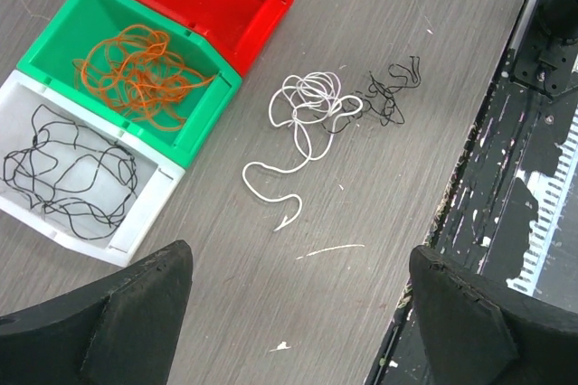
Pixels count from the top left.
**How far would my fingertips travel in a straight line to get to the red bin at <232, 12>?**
42.6 centimeters.

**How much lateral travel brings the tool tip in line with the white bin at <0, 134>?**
29.9 centimeters to the left.

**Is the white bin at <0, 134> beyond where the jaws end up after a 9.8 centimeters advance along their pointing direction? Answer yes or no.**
Yes.

